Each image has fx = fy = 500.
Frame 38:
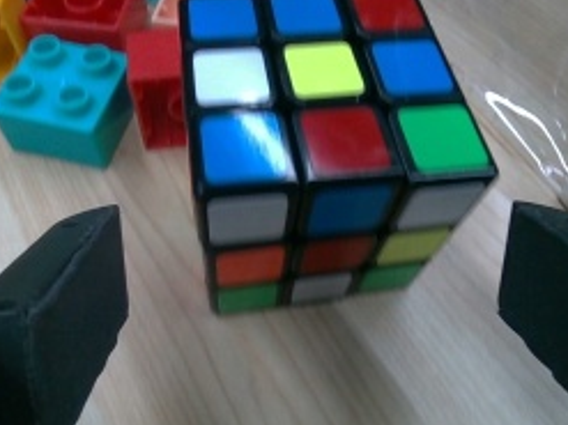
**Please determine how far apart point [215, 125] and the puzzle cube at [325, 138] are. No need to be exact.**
2 cm

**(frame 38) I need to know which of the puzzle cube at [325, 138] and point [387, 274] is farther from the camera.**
point [387, 274]

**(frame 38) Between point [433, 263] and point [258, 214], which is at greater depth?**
point [433, 263]

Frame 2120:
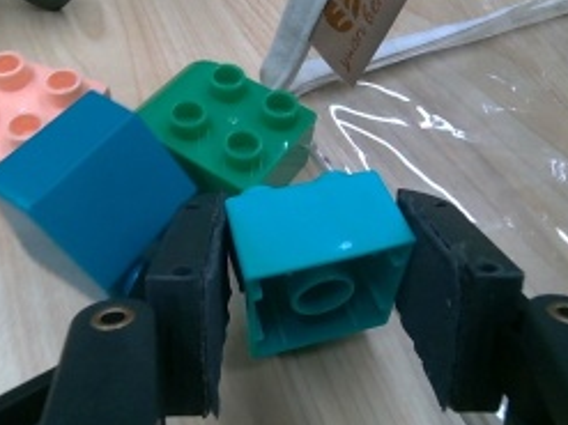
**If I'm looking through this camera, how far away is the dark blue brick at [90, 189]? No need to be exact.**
10 cm

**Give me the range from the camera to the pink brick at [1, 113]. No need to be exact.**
12 cm

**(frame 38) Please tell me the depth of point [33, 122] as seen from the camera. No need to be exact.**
14 cm

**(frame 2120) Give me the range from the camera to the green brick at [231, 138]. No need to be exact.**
12 cm

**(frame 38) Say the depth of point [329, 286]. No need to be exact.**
13 cm

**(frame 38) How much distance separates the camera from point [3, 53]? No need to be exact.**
16 cm

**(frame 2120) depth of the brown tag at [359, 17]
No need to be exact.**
12 cm

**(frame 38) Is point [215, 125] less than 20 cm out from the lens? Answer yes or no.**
yes

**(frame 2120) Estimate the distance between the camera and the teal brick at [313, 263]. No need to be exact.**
8 cm

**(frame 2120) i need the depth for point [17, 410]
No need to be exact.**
6 cm

